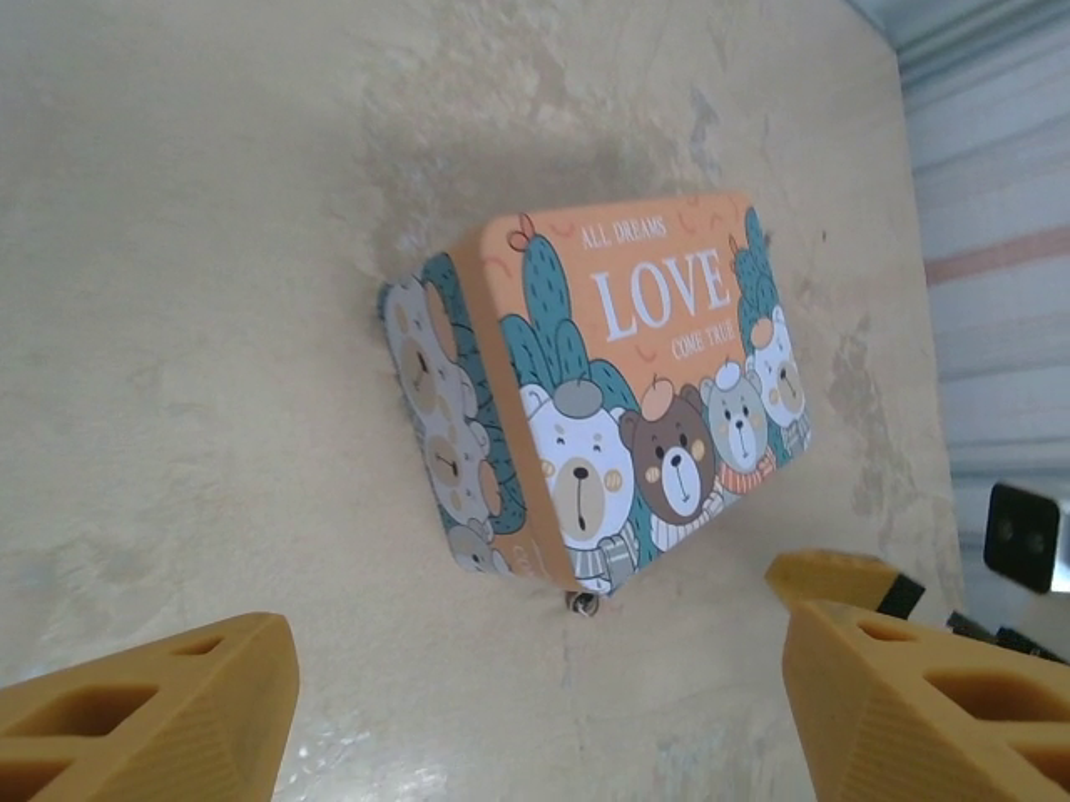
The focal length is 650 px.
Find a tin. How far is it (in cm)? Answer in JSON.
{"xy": [636, 385], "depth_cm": 24.0}
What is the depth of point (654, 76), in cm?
39.9
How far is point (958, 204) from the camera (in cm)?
70.3
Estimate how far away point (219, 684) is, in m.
0.074
